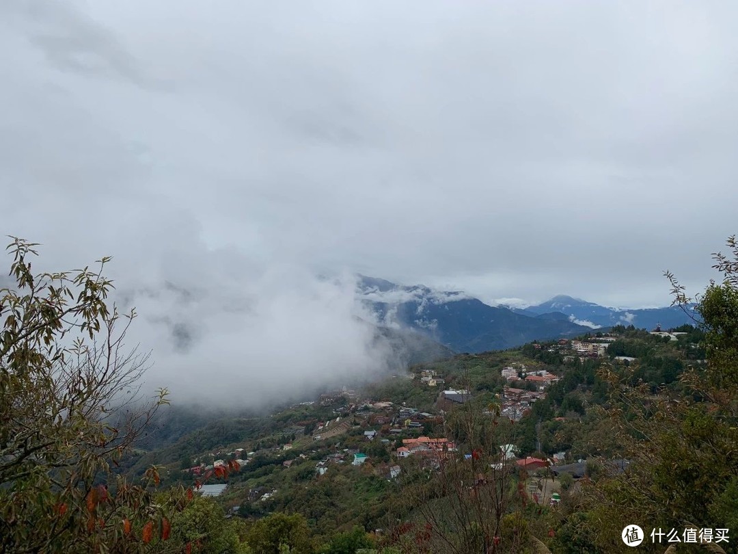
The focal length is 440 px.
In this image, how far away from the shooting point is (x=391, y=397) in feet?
249

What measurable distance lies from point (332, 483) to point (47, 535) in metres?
37.5

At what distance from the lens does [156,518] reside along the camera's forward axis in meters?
3.47

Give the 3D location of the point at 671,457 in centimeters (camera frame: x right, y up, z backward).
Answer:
(445, -266, -648)

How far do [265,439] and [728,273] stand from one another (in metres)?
75.4

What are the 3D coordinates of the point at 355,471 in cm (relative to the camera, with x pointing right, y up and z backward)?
(-120, -1754, -3978)

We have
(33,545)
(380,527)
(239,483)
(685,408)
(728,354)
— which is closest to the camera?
(33,545)

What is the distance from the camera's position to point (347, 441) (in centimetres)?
5519

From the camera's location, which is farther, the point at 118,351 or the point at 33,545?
the point at 118,351

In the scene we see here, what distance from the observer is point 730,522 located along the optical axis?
17.4 ft

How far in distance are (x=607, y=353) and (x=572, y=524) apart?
43946 mm

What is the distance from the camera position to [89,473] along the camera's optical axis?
128 inches

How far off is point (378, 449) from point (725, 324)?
136 feet

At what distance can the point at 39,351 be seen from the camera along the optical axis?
3.97 m

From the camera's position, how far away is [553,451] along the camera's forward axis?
32.2 metres

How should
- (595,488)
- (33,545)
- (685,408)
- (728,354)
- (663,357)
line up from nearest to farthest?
1. (33,545)
2. (728,354)
3. (685,408)
4. (595,488)
5. (663,357)

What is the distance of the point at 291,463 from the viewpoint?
170ft

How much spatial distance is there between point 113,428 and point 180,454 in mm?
79696

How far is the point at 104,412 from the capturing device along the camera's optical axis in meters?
4.34

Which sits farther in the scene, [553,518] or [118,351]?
[553,518]

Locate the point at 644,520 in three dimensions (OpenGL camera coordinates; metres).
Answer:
(4.39, -3.88, -7.04)

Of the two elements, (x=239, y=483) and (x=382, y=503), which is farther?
(x=239, y=483)

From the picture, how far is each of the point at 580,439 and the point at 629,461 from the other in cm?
1845
